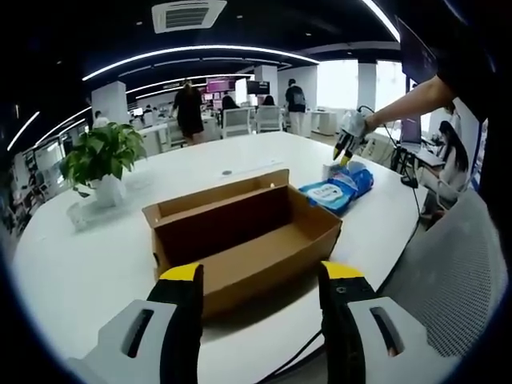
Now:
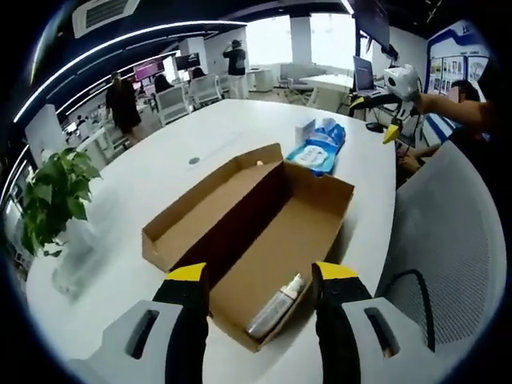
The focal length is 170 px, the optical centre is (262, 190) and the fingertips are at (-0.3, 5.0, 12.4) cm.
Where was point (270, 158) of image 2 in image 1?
[280, 181]
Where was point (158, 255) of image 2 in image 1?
[157, 222]
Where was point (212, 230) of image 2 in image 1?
[200, 216]
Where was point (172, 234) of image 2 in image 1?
[177, 215]
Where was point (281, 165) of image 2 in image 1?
[284, 188]
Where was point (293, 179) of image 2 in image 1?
[293, 205]
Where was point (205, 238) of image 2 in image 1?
[191, 219]
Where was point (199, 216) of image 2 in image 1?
[202, 208]
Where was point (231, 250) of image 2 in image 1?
[216, 242]
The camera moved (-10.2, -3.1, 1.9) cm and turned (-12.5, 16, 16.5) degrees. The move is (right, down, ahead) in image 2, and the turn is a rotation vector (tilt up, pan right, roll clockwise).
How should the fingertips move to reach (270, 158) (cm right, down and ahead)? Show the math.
Same point in image 1: (280, 181)
Lens distortion: small
Corrected for the turn = (280, 181) rotated by (12.5, -16, -16.5) degrees = (223, 145)
Shift in x = 223 - 270 = -47 px
Pixels from centre = 223 - 262 = -39 px
Depth = (focal length · move right - pixels from centre · move ahead) / shift = (170 · (-10.2) - (-39) · 1.9) / (-47) = (-1734 - (-74.1)) / (-47) = -1659.9 / (-47) = 35.3 cm
Right of the camera ≈ 1.5 cm
Down from the camera ≈ -6.8 cm
Offset = (right, down, depth) - fingertips = (1.5, -6.8, 35.3) - (-0.3, 5.0, 12.4) = (1.8, -11.8, 22.9) cm
Between the fingers? no
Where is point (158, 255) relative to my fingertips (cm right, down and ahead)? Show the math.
Same point in image 1: (157, 222)
Lens distortion: large, but it has little effect on this depth
Corrected for the turn = (157, 222) rotated by (12.5, -16, -16.5) degrees = (95, 230)
Shift in x = 95 - 158 = -63 px
Pixels from centre = 95 - 262 = -167 px
Depth = (focal length · move right - pixels from centre · move ahead) / shift = (170 · (-10.2) - (-167) · 1.9) / (-63) = (-1734 - (-317.3)) / (-63) = -1416.7 / (-63) = 22.5 cm
Right of the camera ≈ -17.3 cm
Down from the camera ≈ 10.7 cm
Offset = (right, down, depth) - fingertips = (-17.3, 10.7, 22.5) - (-0.3, 5.0, 12.4) = (-17.0, 5.7, 10.1) cm
Between the fingers? no
